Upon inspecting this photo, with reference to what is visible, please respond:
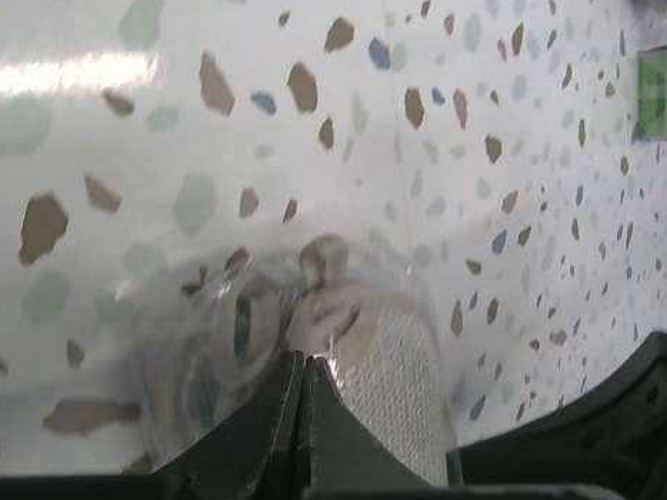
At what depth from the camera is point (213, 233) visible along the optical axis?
196 millimetres

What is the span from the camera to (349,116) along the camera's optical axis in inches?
9.40

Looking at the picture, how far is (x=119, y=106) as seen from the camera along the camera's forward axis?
0.169 m

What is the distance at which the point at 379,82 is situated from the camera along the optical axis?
25.0 cm

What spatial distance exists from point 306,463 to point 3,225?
117 millimetres

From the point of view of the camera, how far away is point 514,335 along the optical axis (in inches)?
14.34

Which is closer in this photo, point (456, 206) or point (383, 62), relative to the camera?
point (383, 62)

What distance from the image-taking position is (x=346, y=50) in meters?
0.234

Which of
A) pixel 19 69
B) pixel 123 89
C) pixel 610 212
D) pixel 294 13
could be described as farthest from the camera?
pixel 610 212

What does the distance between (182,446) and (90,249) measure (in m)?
0.076

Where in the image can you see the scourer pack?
(390, 369)

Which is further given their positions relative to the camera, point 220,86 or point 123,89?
point 220,86

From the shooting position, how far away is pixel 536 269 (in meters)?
0.377

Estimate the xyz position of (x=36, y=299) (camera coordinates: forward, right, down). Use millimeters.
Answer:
(156, -84, 14)

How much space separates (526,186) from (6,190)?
296 millimetres

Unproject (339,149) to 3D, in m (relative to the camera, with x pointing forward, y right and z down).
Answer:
(0.236, 0.002, -0.042)

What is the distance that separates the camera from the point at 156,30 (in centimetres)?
17.6

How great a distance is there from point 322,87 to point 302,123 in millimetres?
18
